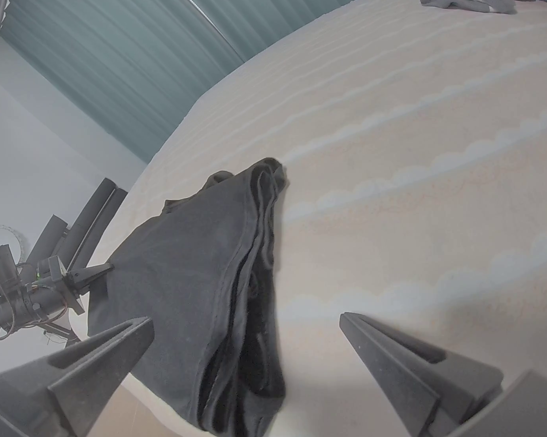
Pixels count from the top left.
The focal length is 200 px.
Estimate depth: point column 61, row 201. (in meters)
1.432 meters.
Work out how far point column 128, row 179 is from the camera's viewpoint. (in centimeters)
189.5 centimeters.
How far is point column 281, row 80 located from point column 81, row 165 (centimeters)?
233.1 centimeters.
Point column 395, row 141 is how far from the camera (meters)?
0.146 meters.
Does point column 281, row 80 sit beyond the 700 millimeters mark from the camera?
No.
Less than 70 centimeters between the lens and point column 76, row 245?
No.
